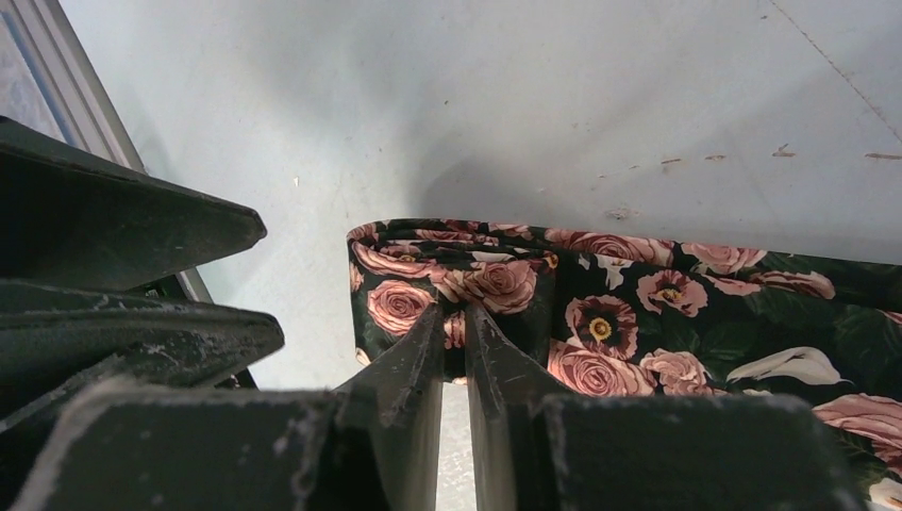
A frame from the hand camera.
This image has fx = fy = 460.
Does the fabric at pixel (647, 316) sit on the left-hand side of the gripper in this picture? No.
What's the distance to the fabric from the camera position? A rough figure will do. Approx. 0.13 metres.
